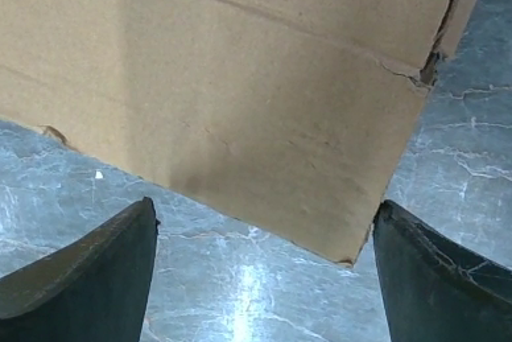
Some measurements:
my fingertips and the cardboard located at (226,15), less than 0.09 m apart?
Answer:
yes
